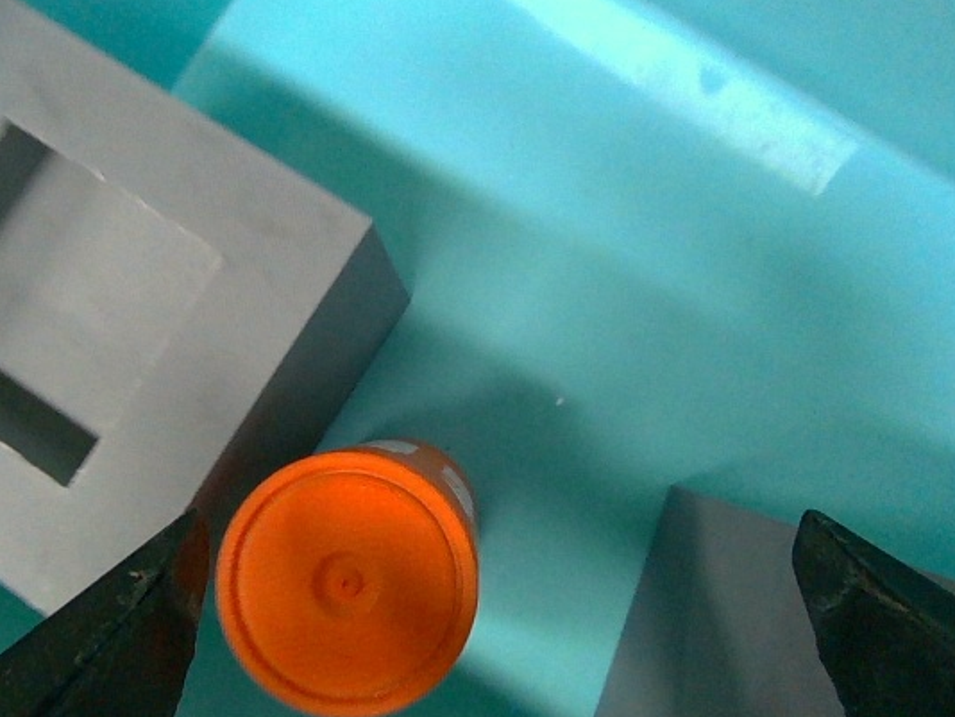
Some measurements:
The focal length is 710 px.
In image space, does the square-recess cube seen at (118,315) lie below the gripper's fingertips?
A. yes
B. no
B. no
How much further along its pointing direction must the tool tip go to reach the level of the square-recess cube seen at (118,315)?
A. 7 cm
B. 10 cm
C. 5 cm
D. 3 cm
C. 5 cm
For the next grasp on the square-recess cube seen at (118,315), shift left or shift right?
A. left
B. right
A. left
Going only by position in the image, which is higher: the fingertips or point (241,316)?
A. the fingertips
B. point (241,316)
B. point (241,316)
